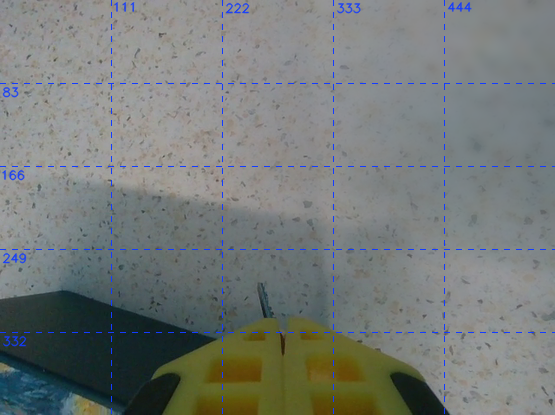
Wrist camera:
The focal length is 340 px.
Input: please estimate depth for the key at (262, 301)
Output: 0.163 m
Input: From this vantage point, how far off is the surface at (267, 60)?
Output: 0.177 m
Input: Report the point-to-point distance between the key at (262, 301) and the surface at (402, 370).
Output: 0.104 m
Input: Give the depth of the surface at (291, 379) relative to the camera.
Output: 0.062 m
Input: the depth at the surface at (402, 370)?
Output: 0.064 m
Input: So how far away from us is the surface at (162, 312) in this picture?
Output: 0.178 m
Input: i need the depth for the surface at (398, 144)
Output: 0.155 m
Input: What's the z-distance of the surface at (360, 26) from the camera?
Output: 0.166 m
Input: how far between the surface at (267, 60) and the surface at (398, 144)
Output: 0.080 m
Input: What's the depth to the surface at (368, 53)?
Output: 0.163 m
